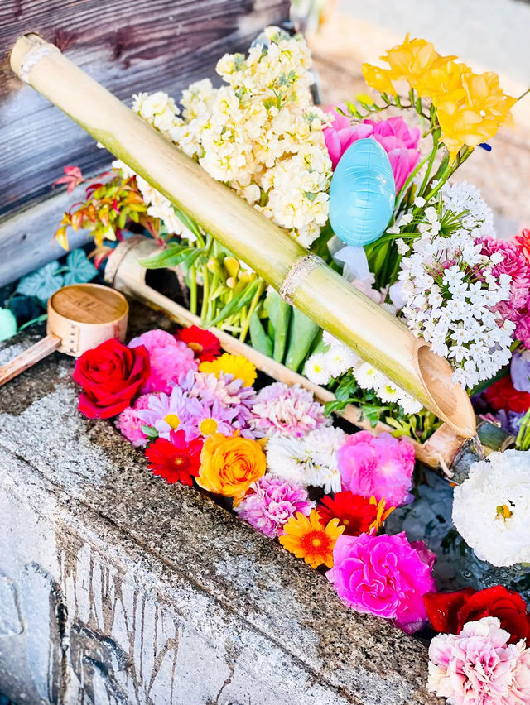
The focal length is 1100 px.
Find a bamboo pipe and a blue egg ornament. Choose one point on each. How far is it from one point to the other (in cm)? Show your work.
Bamboo pipe: at (246, 232), depth ≈ 104.9 cm
Blue egg ornament: at (362, 194), depth ≈ 101.5 cm
Difference in the image plane ≈ 11.2 cm
Depth difference = 104.9 - 101.5 = 3.4 cm
Total distance = sqrt(difference in the image plane^2 + depth difference^2) = sqrt(11.2^2 + 3.4^2) = 11.7 cm
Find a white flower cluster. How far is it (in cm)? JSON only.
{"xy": [457, 289], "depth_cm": 99.9}
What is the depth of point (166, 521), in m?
1.046
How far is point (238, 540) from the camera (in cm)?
104.3
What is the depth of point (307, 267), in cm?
103.4
